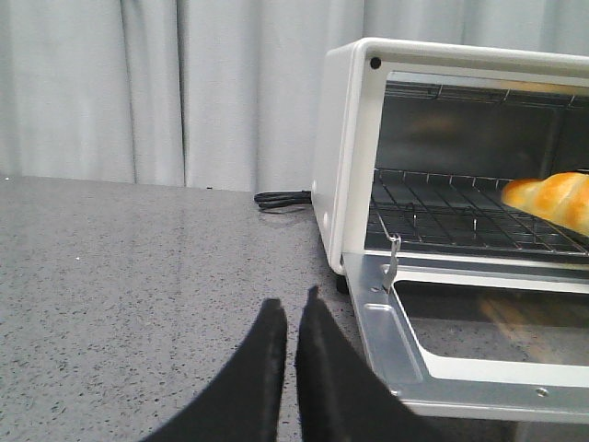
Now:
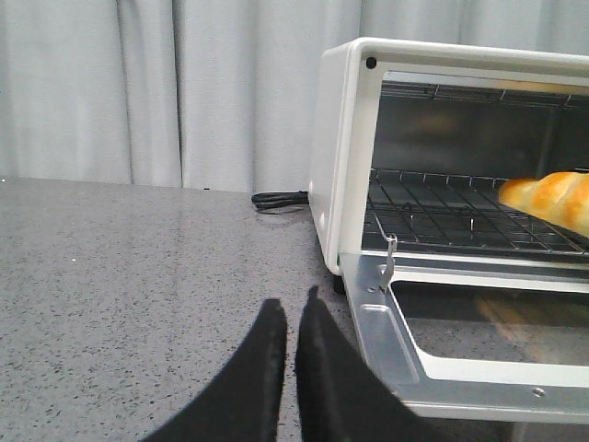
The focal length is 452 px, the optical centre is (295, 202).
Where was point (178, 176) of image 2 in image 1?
[181, 175]
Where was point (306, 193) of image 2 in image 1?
[308, 193]
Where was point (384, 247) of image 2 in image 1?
[387, 247]
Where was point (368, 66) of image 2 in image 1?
[372, 66]
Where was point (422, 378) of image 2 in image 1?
[426, 378]
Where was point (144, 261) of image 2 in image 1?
[148, 260]
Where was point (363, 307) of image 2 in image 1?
[367, 306]
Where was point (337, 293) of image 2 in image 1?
[340, 292]
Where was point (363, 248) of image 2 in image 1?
[366, 247]
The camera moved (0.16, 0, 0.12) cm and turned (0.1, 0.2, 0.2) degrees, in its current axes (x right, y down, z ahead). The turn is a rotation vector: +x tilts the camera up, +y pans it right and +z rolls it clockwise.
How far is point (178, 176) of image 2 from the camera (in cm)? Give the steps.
Same point in image 1: (181, 175)
Lens distortion: small
Without the rotation = (181, 175) rotated by (-0.1, -0.2, -0.2) degrees = (179, 176)
Shift in x = 179 − 178 = 1 px, too small to triangulate
Estimated depth ≈ 67.9 cm
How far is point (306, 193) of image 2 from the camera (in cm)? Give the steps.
Same point in image 1: (308, 193)
Lens distortion: small
Without the rotation = (308, 193) rotated by (-0.1, -0.2, -0.2) degrees = (306, 194)
Shift in y = 194 − 193 = 1 px, too small to triangulate
Estimated depth ≈ 64.3 cm
